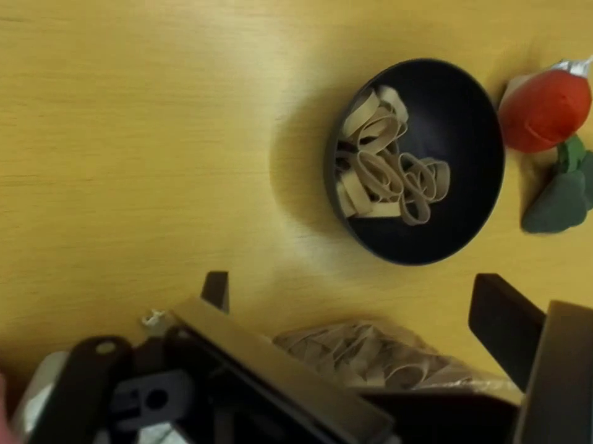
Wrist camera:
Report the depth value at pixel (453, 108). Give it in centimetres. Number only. 44.6
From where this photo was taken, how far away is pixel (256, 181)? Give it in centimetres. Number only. 40.3
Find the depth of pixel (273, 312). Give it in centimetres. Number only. 42.9
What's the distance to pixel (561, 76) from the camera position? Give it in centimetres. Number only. 44.1
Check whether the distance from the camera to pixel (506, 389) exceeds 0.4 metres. no
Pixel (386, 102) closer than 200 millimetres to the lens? no
